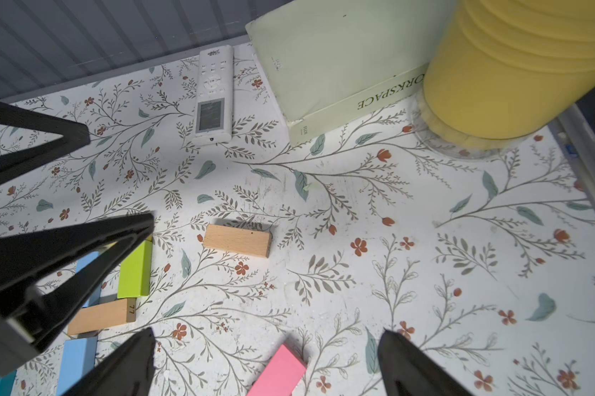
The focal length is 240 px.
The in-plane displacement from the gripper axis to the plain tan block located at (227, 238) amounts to 5.0 centimeters left and 6.0 centimeters down.
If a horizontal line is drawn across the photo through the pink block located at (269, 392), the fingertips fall above it.
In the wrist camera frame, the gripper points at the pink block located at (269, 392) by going down.
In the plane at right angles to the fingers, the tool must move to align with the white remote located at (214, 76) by 8.3 centimeters left and 9.4 centimeters up.
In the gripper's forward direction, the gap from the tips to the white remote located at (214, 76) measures 32.9 centimeters.
